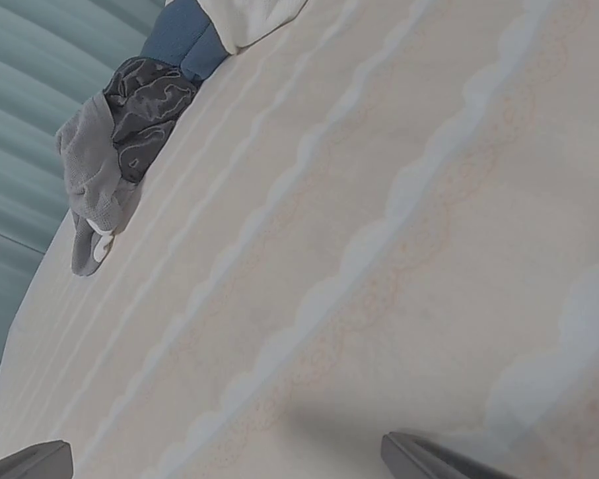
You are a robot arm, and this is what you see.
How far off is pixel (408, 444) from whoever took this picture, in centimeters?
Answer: approx. 8.7 cm
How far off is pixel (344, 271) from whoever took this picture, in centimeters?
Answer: approx. 13.9 cm
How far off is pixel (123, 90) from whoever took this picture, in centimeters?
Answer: approx. 42.9 cm
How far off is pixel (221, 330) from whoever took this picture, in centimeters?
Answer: approx. 17.3 cm
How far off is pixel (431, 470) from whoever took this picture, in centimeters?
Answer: approx. 7.2 cm
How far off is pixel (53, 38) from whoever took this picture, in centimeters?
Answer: approx. 109.0 cm
